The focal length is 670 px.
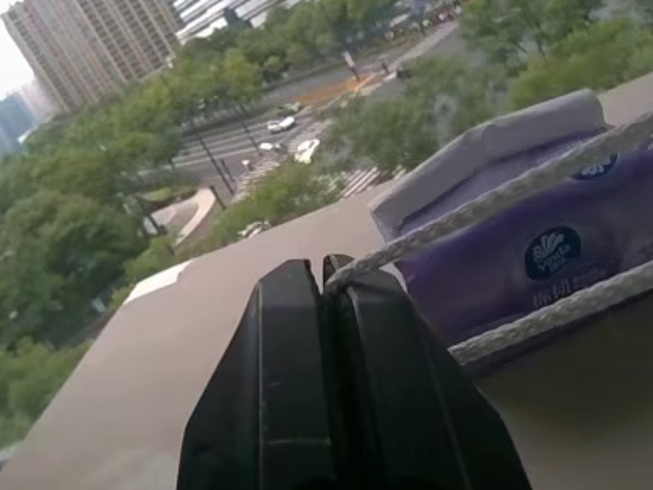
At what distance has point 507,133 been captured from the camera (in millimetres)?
301

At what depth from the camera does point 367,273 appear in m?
0.089

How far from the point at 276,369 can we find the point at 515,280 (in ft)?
0.747

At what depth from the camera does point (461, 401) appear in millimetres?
70

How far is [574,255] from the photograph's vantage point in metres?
0.283

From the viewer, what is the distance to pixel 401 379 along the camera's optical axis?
70 mm

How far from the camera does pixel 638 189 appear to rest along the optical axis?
276mm

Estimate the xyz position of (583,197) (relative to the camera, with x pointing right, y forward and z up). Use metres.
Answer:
(0.101, 0.275, 0.019)

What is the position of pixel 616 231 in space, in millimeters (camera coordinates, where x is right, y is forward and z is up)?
(117, 282, 6)

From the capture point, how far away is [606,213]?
0.278 meters

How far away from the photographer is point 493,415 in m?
0.070

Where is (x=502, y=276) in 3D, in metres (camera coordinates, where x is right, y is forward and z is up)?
(0.072, 0.282, -0.013)

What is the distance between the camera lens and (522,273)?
0.283m
